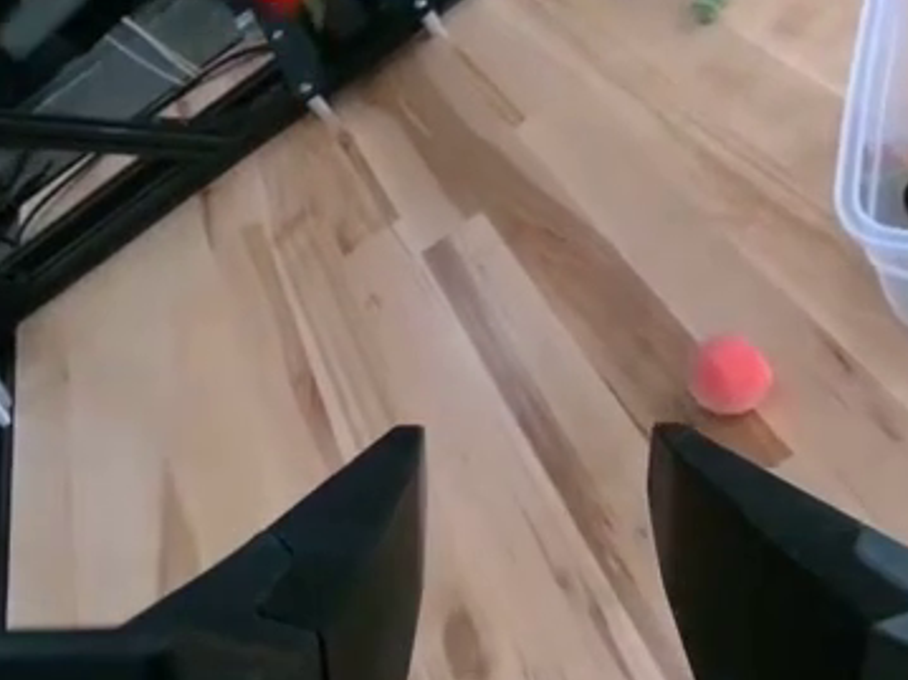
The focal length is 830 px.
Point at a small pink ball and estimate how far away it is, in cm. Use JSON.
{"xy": [734, 375], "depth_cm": 33.0}
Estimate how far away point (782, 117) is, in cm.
42.4
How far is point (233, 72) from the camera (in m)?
0.74
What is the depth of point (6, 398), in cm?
61.2
